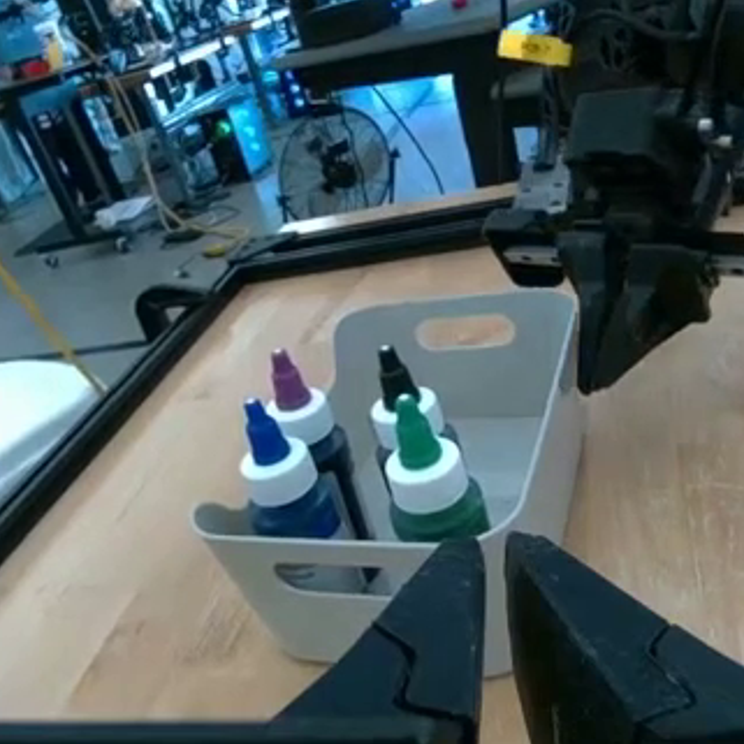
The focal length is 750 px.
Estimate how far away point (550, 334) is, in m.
0.411
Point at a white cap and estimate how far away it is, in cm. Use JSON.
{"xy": [427, 487], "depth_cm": 26.2}
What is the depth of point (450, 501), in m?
0.265
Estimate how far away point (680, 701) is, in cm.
6.1
